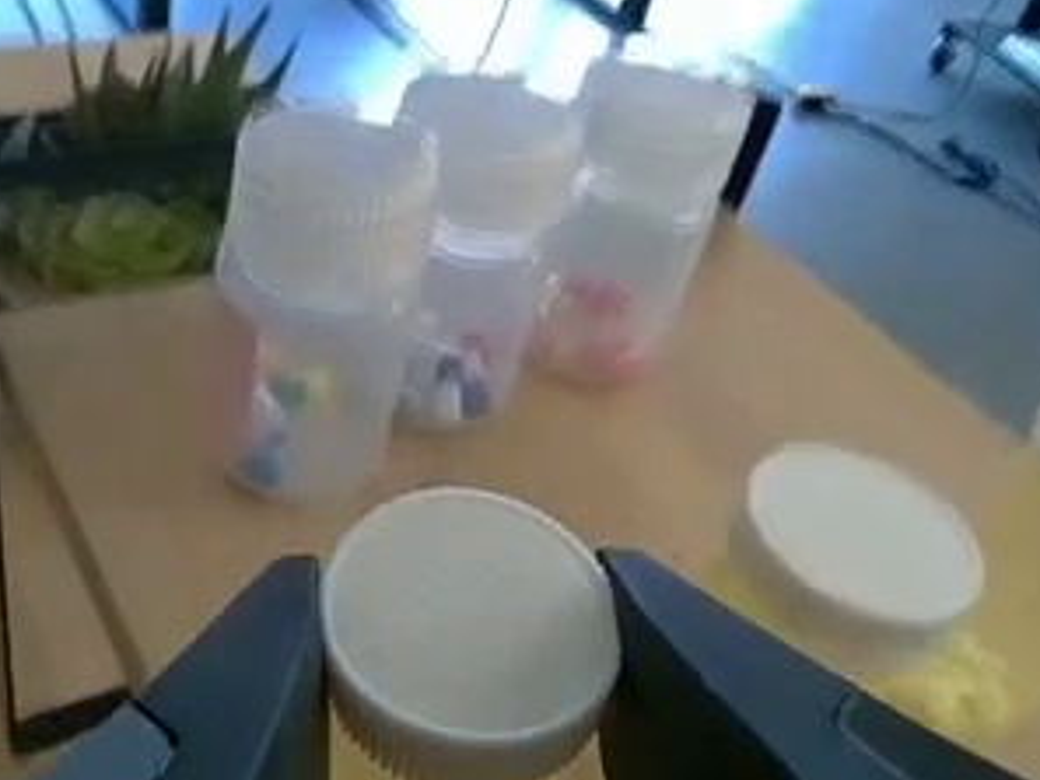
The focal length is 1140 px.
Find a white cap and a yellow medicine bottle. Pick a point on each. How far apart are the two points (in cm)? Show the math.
White cap: pixel (449, 617), depth ≈ 9.2 cm
Yellow medicine bottle: pixel (442, 722), depth ≈ 8.5 cm
Gap across the image ≈ 0.7 cm
Depth gap = 9.2 - 8.5 = 0.7 cm
Straight-line distance = √(gap across the image² + depth gap²) = √(0.7² + 0.7²) = 1.0 cm
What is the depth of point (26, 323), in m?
0.22
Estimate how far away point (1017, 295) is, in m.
2.29
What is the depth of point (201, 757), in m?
0.07
